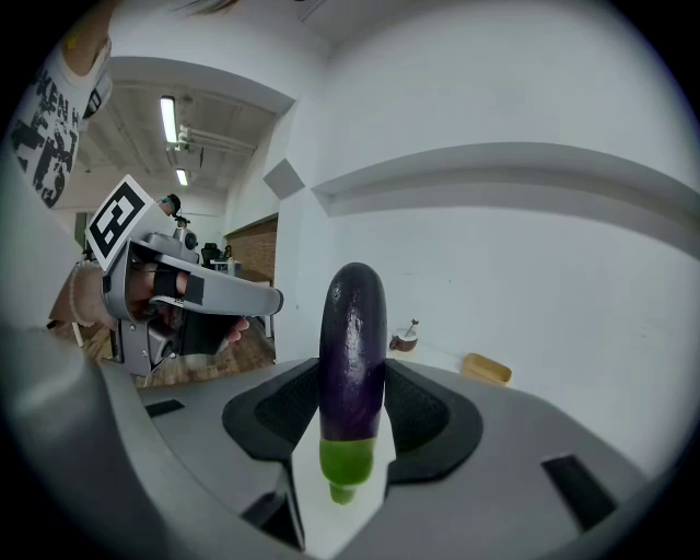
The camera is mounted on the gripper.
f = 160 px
The actual distance between the eggplant at <353, 339> and point <236, 253> is close to 4.65 m.
The actual distance between point <254, 255> and point <331, 226> is close to 2.03 m.
The actual distance between point <278, 325> and point <222, 164> is close to 4.72 m.
The actual distance between point <281, 224> and point <393, 133> is close to 0.98 m.
From where the picture was taken, the eggplant at <353, 339> is about 0.10 m away.
From the look of it, point <331, 226> is 1.05 m from the camera.
